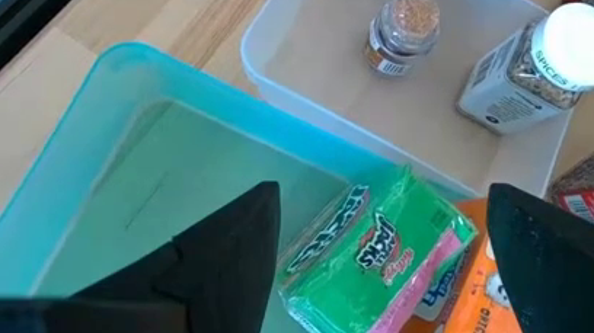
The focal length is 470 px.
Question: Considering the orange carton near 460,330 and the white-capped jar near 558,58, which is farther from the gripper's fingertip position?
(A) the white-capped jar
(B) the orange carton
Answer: (A)

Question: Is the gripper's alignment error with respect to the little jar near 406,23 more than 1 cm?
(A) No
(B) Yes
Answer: (B)

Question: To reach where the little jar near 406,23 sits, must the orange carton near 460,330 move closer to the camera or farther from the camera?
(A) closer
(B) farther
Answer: (B)

